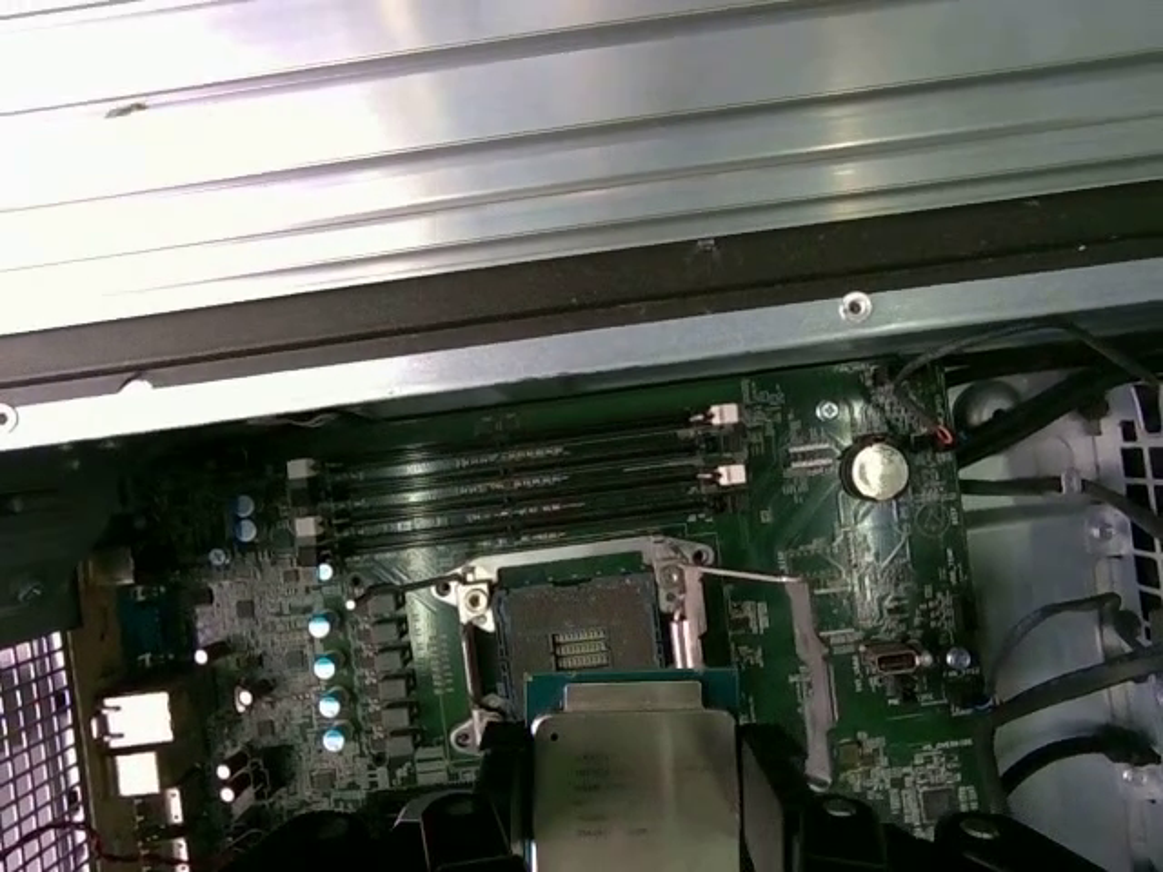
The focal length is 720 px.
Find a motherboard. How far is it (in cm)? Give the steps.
Pixel: (369, 580)
Endpoints: (181, 666), (972, 590)
Apparent size = sqrt((972 - 181)^2 + (666 - 590)^2) = 795 px
Actual size: about 28.8 cm
Distance = focal length * actual size / apparent size = 720 * 28.8 / 795 = 26.1 cm
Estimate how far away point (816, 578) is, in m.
0.259
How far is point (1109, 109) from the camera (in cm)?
28.0
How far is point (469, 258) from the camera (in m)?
0.287
